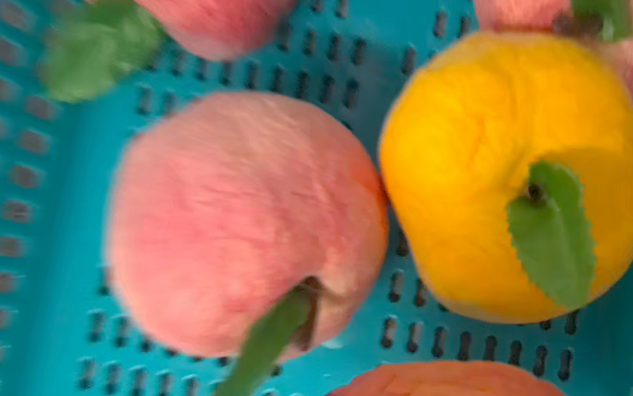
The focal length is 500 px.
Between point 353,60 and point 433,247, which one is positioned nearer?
point 433,247

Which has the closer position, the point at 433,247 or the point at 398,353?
the point at 433,247

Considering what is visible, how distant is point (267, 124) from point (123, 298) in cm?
5.3

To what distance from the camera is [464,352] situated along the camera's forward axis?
0.166 meters

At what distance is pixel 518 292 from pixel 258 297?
0.065 metres

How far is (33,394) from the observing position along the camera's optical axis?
19.2 centimetres

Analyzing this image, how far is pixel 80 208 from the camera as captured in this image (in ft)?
0.666

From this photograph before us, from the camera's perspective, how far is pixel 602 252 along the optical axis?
0.113m

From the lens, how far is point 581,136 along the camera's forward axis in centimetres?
11.2

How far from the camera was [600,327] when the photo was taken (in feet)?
0.506

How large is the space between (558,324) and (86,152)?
0.176m

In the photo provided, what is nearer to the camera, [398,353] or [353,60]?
[398,353]

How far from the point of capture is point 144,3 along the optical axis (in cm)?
16.7

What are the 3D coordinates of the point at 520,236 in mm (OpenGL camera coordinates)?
(44, -7, -101)

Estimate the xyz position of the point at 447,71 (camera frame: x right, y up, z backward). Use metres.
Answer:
(0.033, 0.029, -0.126)

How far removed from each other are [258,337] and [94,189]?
105mm

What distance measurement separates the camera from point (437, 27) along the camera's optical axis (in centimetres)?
19.4
